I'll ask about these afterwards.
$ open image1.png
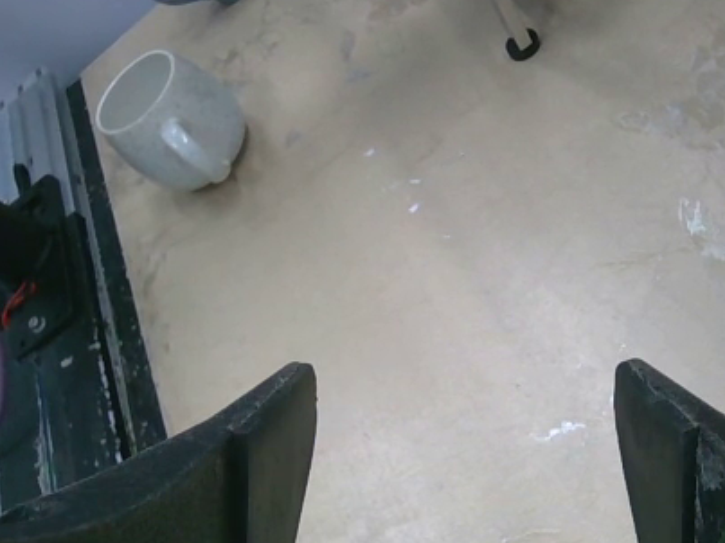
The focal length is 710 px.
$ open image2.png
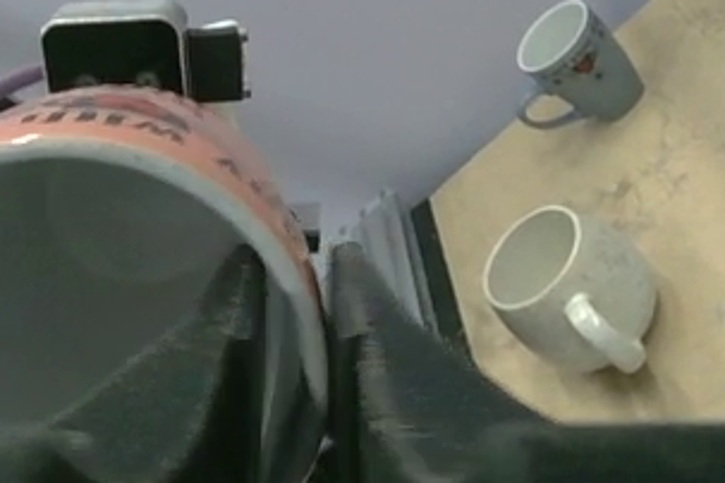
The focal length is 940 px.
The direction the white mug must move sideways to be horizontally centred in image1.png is right.
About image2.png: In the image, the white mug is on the right.
